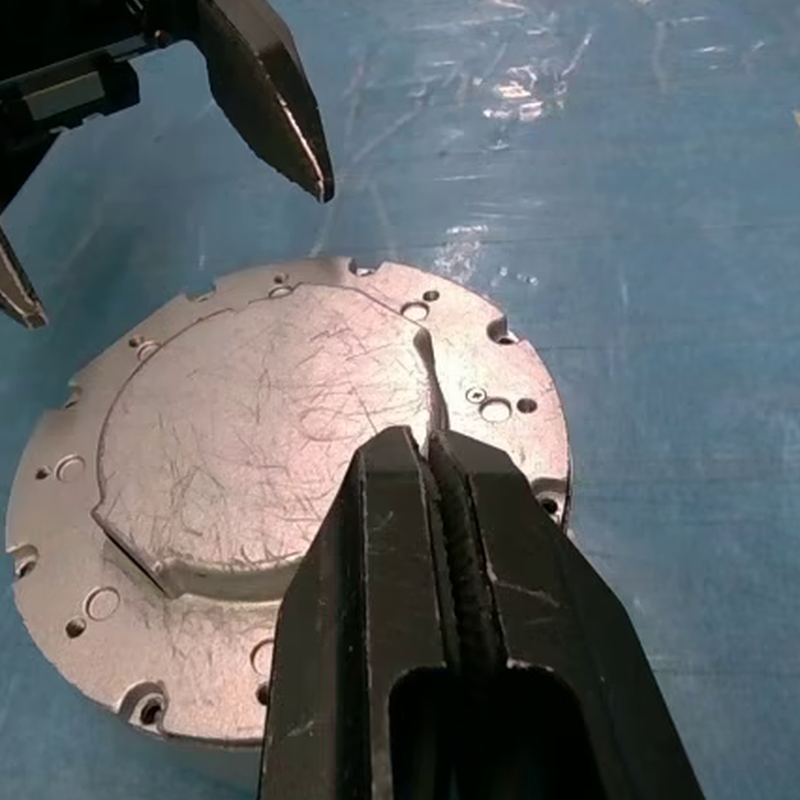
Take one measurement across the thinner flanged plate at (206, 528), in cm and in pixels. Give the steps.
Real size ≈ 9.4 cm
Edges: (44, 650), (499, 312)
Size in the image = √((499 − 44)² + (650 − 312)²) = 567 px
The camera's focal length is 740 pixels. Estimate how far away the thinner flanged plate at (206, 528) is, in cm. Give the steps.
Distance = focal length × real size ÷ size in the image = 740 × 9.4 ÷ 567 = 12.3 cm
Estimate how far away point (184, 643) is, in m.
0.105
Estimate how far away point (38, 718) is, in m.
0.147
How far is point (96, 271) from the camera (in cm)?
23.7
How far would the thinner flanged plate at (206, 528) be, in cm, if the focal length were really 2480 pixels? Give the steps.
Distance = focal length × real size ÷ size in the image = 2480 × 9.4 ÷ 567 = 41.1 cm
